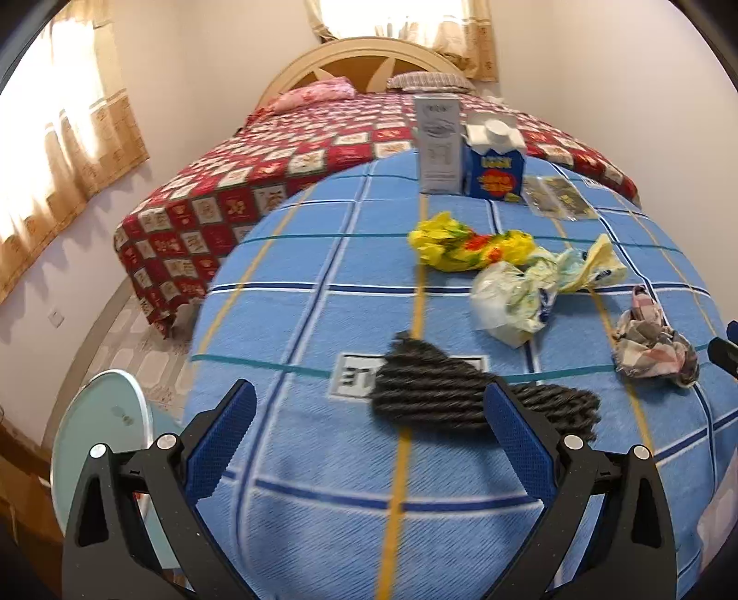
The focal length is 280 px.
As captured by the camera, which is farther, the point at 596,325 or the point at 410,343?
the point at 596,325

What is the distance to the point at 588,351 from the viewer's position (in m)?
0.159

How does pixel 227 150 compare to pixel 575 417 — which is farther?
pixel 227 150

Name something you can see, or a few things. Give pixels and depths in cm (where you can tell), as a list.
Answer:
- round bin lid (101,425)
- pale plastic bag (520,296): 16.8 cm
- white box (437,148): 30.3 cm
- blue carton (495,171): 29.6 cm
- table (295,333): 20.2 cm

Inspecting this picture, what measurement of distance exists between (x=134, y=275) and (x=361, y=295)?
105.9 centimetres

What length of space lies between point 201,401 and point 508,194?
0.389m

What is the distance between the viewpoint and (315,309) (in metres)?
0.218

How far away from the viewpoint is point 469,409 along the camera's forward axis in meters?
0.126

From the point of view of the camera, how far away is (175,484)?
0.046 meters

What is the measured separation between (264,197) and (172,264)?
0.464 meters

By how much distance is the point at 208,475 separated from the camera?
0.210 ft

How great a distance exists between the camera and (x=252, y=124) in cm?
164.5

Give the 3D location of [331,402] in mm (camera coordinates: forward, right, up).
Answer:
(160, -22, -58)

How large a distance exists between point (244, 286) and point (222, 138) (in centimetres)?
288.5

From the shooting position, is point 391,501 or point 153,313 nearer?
point 391,501

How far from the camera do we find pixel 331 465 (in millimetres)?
130

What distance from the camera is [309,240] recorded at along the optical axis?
0.938 feet

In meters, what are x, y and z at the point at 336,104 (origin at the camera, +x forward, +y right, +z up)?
(1.532, -0.214, 1.315)
